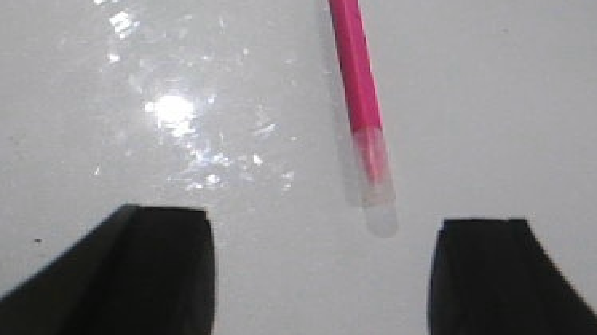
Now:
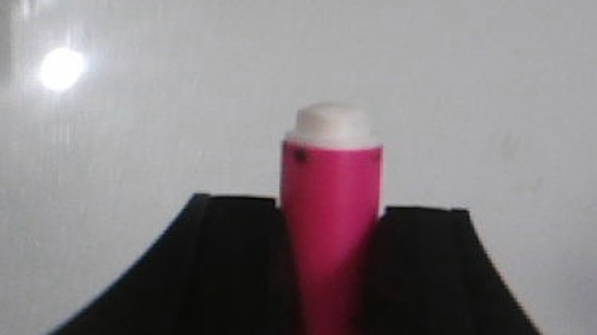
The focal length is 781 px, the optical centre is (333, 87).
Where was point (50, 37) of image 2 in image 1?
out of view
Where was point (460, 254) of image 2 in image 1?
on the gripper
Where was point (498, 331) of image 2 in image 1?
on the gripper
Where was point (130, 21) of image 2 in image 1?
out of view
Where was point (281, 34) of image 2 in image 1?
out of view
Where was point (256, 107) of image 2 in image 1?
out of view
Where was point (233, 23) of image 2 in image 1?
out of view
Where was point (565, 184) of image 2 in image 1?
out of view
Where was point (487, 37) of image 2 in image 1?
out of view
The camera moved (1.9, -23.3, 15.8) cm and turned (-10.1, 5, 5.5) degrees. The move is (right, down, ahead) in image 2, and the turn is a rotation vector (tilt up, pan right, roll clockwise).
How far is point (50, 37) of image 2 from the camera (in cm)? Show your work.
Same point in image 1: out of view, so can't triangulate
Depth ≈ 30.6 cm
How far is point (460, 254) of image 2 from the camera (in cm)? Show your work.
Same point in image 1: it moves with the camera, so can't triangulate
Depth ≈ 10.4 cm
